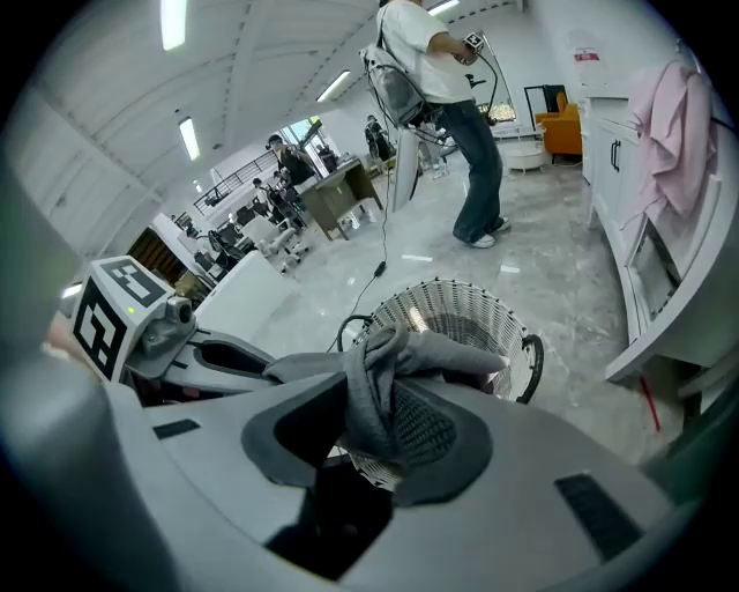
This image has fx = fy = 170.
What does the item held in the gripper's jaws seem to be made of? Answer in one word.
Fabric
Checking: how far is the surface at (x=297, y=264) from my camera right now? (Unit: cm) A rough figure will do. Format: JSON
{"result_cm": 237}
Depth of the surface at (x=353, y=367) from the viewer? (Unit: cm) A rough figure will do. Format: JSON
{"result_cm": 10}
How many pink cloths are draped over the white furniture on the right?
There is one pink cloth.
quick check: the basket seen at (x=475, y=318) or the cloth seen at (x=372, y=386) closer to cam? Format: JSON
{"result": "cloth"}
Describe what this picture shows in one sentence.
A gripper holds a piece of grey fabric over a woven basket in a bright, open room with a shiny floor, where people and furniture can be seen in the background.
